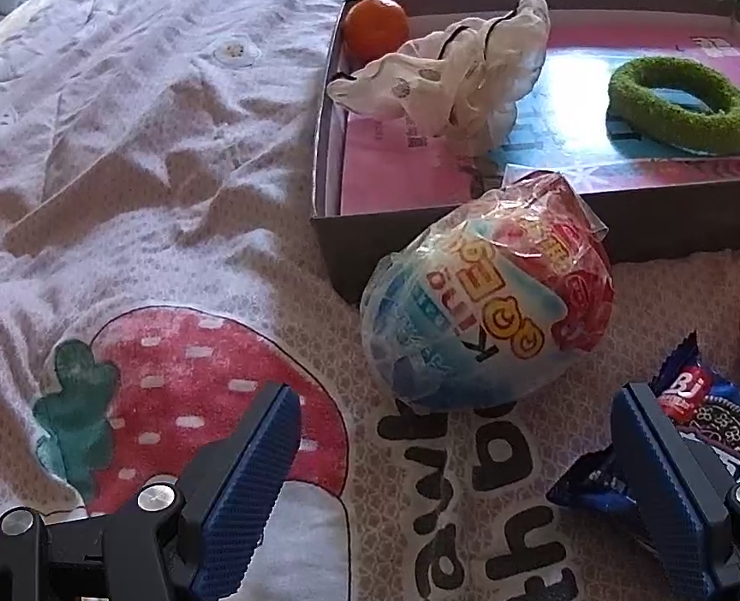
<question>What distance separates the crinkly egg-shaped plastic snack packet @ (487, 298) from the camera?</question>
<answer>Approximately 12.3 centimetres.</answer>
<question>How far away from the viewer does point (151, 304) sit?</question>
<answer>Looks like 18.4 centimetres.</answer>
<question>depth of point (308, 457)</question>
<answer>Around 14.9 centimetres.</answer>
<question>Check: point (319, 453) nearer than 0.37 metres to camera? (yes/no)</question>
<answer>Yes.</answer>
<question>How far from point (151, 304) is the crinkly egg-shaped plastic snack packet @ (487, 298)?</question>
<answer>It's about 12.5 centimetres.</answer>
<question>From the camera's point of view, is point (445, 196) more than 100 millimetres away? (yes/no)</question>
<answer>Yes.</answer>
